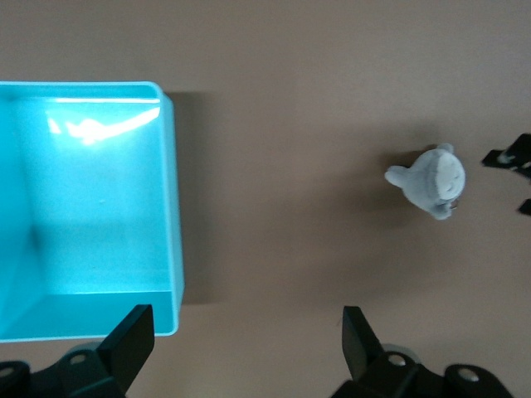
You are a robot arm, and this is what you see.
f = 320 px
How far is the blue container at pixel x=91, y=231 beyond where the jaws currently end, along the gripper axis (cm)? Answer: 32.6 cm
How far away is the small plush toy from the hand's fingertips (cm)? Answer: 37.5 cm
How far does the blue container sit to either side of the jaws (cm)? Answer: left 26.1 cm
